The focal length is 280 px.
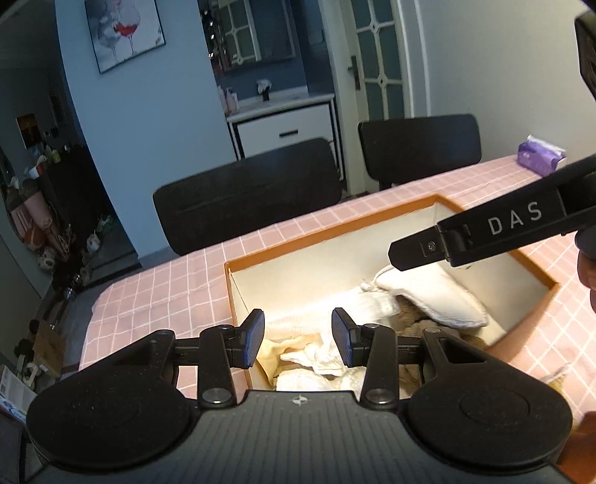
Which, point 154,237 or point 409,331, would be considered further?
point 154,237

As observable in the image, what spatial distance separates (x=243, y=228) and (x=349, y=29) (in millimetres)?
1610

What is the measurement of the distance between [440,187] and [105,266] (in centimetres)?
247.3

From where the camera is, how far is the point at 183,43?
116.7 centimetres

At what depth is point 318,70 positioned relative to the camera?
1.767m

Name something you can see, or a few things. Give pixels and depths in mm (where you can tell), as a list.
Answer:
- brown fabric (421, 328)
- glazed door (376, 59): 1288 mm
- purple tissue pack (540, 158)

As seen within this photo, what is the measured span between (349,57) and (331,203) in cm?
146.6

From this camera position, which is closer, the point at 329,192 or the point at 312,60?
the point at 329,192

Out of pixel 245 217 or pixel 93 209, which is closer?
pixel 245 217

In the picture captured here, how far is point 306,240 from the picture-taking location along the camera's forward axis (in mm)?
308

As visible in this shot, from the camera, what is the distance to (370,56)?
1330 mm

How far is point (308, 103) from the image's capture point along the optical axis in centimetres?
171.5

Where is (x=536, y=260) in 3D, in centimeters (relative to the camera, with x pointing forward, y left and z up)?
(33.8, -38.9, -1.7)

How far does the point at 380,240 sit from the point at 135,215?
5.884 feet

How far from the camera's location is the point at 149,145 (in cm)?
143.3

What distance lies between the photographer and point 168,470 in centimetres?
3.5

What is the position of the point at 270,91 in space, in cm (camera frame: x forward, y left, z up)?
(199.2, 24.3, 129.2)

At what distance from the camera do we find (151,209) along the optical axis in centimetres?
165.9
